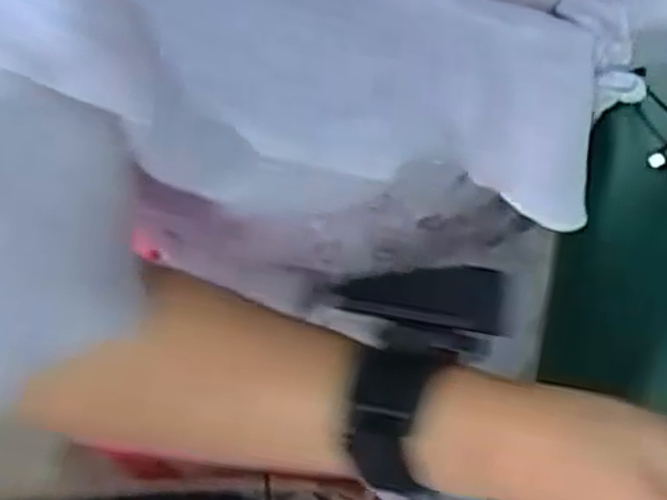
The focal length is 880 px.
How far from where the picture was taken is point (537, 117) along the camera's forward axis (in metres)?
0.281

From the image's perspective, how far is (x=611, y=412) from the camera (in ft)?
1.054

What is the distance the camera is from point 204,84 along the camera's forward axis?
239 millimetres

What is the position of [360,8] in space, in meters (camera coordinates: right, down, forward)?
(0.009, -0.062, 0.233)

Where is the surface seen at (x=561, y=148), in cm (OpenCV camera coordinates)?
(7.9, -3.6, 29.5)

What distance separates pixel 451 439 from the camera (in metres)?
0.333

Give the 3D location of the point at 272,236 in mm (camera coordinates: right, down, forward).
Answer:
(-26, -7, 481)

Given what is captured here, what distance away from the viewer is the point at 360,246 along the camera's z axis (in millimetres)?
491

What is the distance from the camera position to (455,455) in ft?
1.090

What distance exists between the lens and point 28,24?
0.194 m

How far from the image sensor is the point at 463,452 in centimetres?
33.1

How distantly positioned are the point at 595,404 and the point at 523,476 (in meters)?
0.039

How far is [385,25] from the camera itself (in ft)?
0.786
